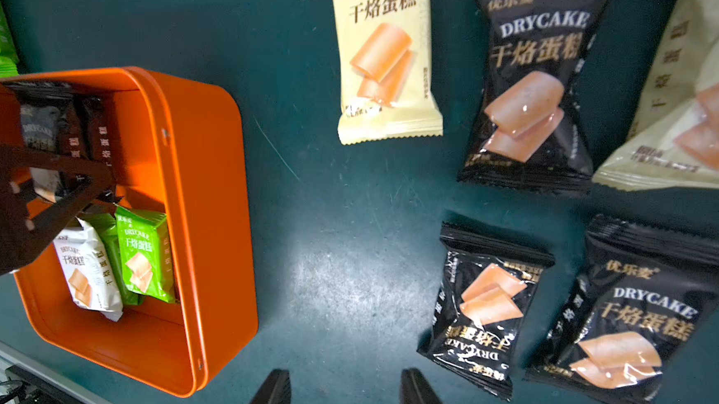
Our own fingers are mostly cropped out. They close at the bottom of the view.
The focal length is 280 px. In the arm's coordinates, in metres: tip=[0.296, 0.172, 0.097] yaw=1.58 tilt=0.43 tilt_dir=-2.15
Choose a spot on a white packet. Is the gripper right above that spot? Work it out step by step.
White packet: at (83, 267)
Where the gripper would land: (393, 286)
Error right in the picture ~ -0.246 m
Error up in the picture ~ -0.008 m (measured parallel to the ground, though from here the point appears above the landing spot)
Picture right, in the arm's axes = (cos(yaw), sin(yaw)) = (cos(1.58), sin(1.58)) = (-0.009, 1.000)
Picture up, in the arm's axes = (-sin(yaw), cos(yaw)) = (-1.000, -0.009)
Move = error right * picture right + error up * picture up = -0.246 * (-0.009, 1.000) + (-0.008) * (-1.000, -0.009) = (0.010, -0.246) m
New position = tip + move = (0.296, 0.172) + (0.010, -0.246) = (0.306, -0.074) m
Length of the move = sqrt(0.010**2 + (-0.246)**2) = 0.246 m
Lined up (within 0.02 m)? 0.246 >= 0.02, so no
